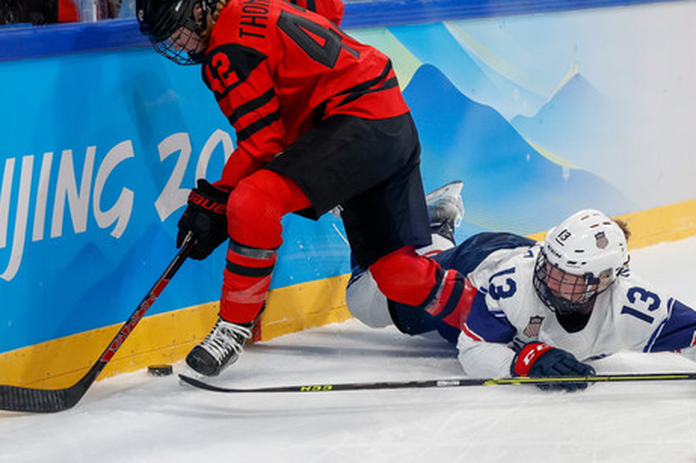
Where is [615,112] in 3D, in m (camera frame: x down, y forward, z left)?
(-0.51, 11.34, -1.14)

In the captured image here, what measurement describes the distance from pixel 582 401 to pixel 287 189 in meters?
0.97

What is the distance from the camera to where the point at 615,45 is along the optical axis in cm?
1133

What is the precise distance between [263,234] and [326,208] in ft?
0.73

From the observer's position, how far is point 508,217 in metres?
10.4

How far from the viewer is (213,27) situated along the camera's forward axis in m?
6.99

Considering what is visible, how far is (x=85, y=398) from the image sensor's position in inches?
278

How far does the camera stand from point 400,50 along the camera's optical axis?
943 cm

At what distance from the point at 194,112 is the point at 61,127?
962 mm

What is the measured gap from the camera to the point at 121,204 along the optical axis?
7.64 meters

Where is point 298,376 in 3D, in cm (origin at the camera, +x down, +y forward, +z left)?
(41, 759, 14)

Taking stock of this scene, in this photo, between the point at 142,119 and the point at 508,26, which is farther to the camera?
the point at 508,26

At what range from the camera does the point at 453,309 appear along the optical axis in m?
7.59

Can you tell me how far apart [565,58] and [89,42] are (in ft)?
12.5

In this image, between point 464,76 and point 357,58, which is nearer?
point 357,58

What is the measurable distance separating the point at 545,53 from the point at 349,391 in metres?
3.85

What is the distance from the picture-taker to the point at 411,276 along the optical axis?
7.53 metres

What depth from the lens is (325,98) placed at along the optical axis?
7.24m

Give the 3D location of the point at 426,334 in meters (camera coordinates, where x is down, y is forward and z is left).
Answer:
(0.33, 8.54, -0.25)

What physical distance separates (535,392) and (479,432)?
67 centimetres

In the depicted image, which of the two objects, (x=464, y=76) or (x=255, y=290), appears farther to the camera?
(x=464, y=76)
